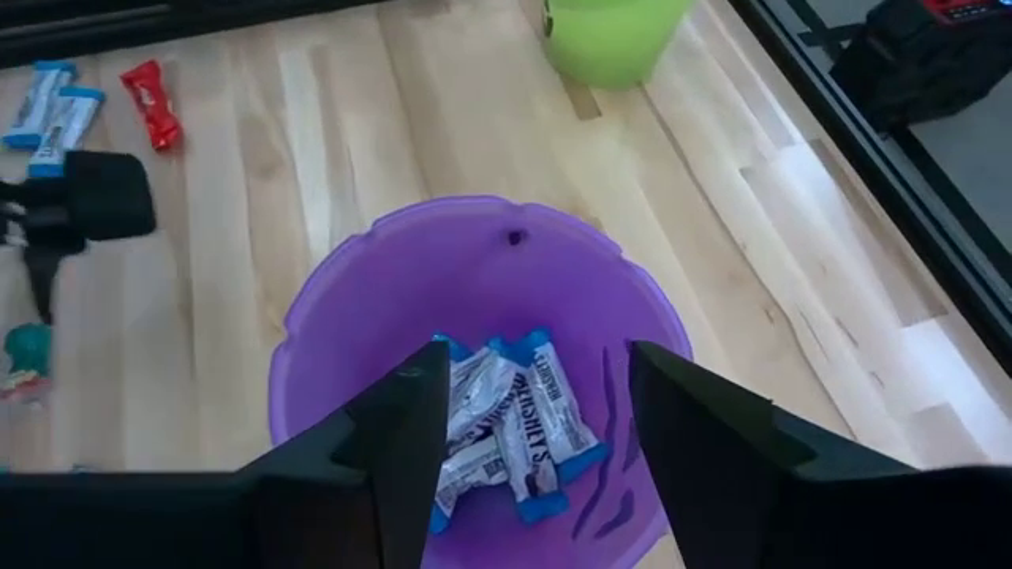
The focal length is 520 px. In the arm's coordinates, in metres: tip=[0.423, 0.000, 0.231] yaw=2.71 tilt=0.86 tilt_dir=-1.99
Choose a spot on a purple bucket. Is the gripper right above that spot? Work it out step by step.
Purple bucket: pixel (476, 339)
Spot straight below the gripper: (526, 488)
Offset right in the picture ≈ -0.031 m
Offset up in the picture ≈ 0.092 m
Picture right, in the arm's axes = (cos(yaw), sin(yaw)) = (cos(2.71), sin(2.71)) = (-0.908, 0.418)
Picture up, in the arm's axes = (-sin(yaw), cos(yaw)) = (-0.418, -0.908)
Move = offset right × picture right + offset up × picture up = -0.031 × (-0.908, 0.418) + 0.092 × (-0.418, -0.908) = (-0.010, -0.096) m
New position = tip + move = (0.423, 0.000) + (-0.010, -0.096) = (0.413, -0.096) m
Length of the move = √((-0.010)² + (-0.096)²) = 0.097 m
Lined up (within 0.02 m)? 0.097 ≥ 0.02, so no
